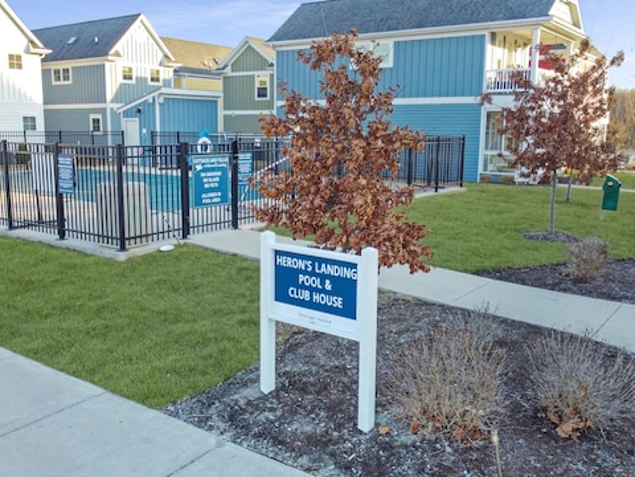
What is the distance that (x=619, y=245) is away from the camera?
33.6 ft

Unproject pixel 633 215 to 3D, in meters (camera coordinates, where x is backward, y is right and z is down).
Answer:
(-13.95, 7.02, -0.52)

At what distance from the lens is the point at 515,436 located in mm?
3971

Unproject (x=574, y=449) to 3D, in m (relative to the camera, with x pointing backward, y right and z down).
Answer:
(-3.82, 1.57, 1.29)

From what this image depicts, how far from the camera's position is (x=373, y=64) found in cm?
500

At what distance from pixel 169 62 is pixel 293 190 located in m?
34.9

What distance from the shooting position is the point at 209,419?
4.33 meters

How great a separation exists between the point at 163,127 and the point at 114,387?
986 inches

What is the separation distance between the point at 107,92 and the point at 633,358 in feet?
108

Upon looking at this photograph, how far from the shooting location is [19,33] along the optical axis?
1221 inches

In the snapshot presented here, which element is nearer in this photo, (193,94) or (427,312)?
(427,312)

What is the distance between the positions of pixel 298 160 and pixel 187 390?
1989 mm

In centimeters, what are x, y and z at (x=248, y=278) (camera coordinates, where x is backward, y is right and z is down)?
(-784, -89, 52)

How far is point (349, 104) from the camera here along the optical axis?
16.6ft

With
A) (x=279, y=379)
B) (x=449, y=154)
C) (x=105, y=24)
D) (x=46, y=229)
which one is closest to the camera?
(x=279, y=379)

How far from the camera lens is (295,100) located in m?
5.06

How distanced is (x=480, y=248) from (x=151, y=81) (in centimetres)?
3082

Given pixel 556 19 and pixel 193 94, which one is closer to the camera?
pixel 556 19

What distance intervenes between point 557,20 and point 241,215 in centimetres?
1498

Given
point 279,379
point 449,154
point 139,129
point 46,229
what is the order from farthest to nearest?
1. point 139,129
2. point 449,154
3. point 46,229
4. point 279,379

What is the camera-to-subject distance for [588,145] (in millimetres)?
11464

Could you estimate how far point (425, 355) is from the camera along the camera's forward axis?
420 cm

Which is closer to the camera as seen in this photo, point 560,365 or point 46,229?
point 560,365
